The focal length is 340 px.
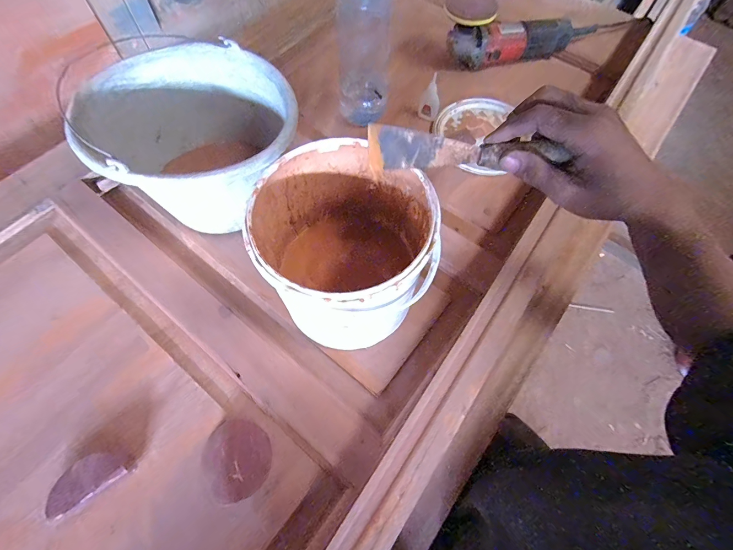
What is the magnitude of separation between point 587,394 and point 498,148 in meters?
1.593

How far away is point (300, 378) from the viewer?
433 millimetres

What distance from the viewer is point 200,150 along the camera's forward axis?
557 mm

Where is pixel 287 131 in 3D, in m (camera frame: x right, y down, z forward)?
(-0.092, -0.168, 0.399)

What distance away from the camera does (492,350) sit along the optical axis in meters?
0.404

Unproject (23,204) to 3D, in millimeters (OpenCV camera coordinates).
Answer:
(-538, -110, 535)

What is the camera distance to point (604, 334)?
1673 mm

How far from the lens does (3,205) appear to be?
52.8 centimetres

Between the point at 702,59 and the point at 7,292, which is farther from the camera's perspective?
the point at 702,59

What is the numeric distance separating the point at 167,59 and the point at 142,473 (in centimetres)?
51.8

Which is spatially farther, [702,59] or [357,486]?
[702,59]

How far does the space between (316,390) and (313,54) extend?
0.632 metres

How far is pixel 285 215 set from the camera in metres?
0.403

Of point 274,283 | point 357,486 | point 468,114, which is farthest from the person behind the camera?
point 468,114

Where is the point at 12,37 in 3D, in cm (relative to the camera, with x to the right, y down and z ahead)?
(-64.3, -43.1, 62.0)

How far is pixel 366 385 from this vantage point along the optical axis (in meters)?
0.428

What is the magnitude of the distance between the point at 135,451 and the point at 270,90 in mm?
474

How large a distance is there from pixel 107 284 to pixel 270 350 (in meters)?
0.261

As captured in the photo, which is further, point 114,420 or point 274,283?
point 114,420

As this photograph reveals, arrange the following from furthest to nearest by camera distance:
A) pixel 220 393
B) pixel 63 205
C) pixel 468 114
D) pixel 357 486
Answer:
1. pixel 468 114
2. pixel 63 205
3. pixel 220 393
4. pixel 357 486

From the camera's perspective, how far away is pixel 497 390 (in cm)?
42.1

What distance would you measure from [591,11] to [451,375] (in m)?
0.950

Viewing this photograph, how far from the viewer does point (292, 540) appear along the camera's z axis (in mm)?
344
